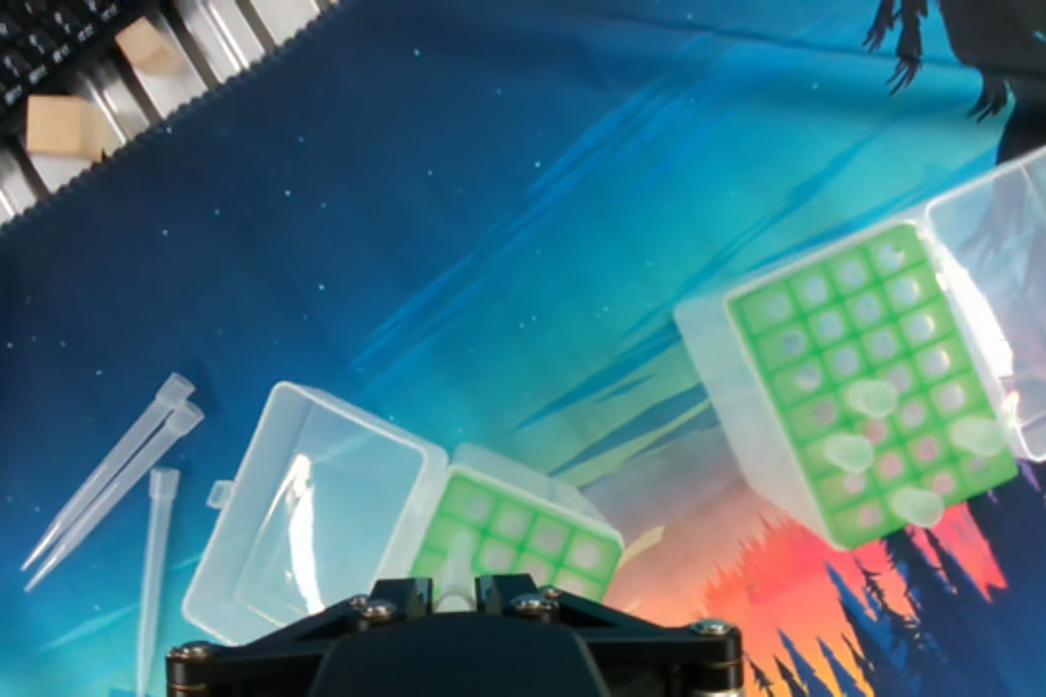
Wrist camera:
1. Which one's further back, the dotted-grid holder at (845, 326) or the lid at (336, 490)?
The lid.
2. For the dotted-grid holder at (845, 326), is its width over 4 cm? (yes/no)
Yes.
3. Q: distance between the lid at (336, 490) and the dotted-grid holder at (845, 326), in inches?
About 11.6 in.
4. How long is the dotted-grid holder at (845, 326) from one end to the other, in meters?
About 0.121 m.
